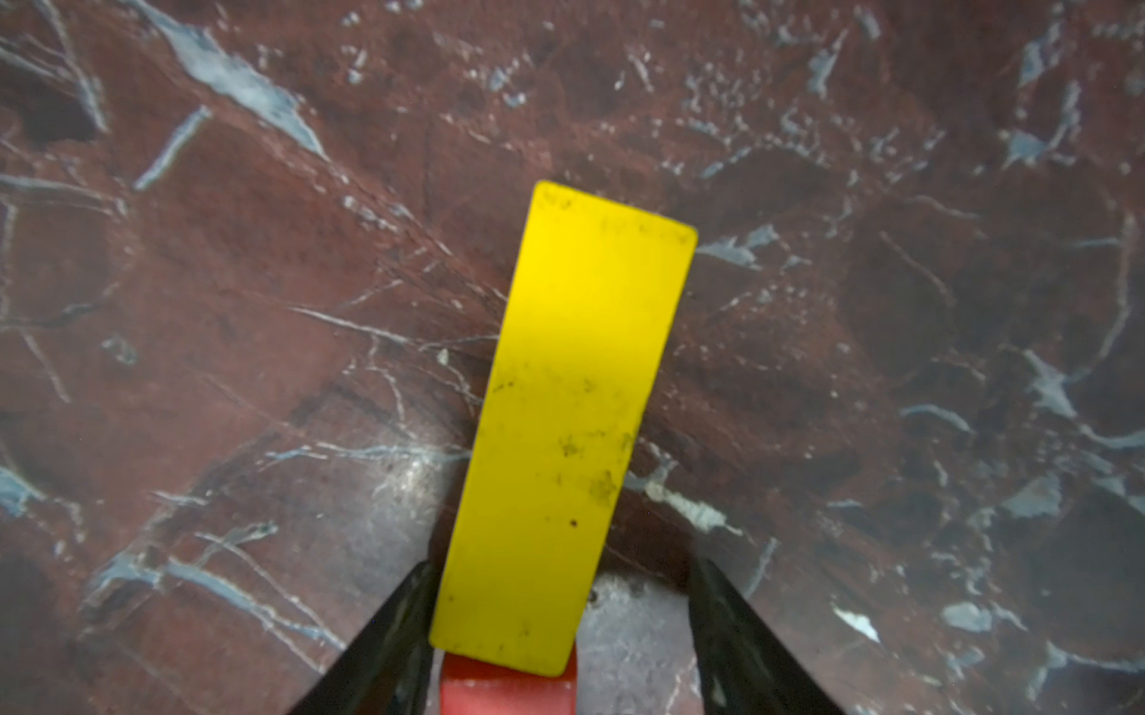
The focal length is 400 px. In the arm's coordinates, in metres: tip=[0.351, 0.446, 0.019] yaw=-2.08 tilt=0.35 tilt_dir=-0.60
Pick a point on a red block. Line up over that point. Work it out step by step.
Red block: pixel (507, 690)
Going straight down, the gripper lands at: (566, 580)
Offset right in the image ≈ -0.013 m
Offset up in the image ≈ -0.016 m
Image right, in the arm's axes = (cos(yaw), sin(yaw)) = (cos(-2.08), sin(-2.08)) = (-0.487, -0.873)
Image up, in the arm's axes = (-sin(yaw), cos(yaw)) = (0.873, -0.487)
Move = offset right × image right + offset up × image up = -0.013 × (-0.487, -0.873) + (-0.016) × (0.873, -0.487) = (-0.008, 0.019) m
Target = tip + move = (0.351, 0.446) + (-0.008, 0.019) = (0.343, 0.465) m
Distance to move = √((-0.008)² + 0.019²) = 0.021 m
Lined up before moving (within 0.02 m)? 0.021 ≥ 0.02, so no
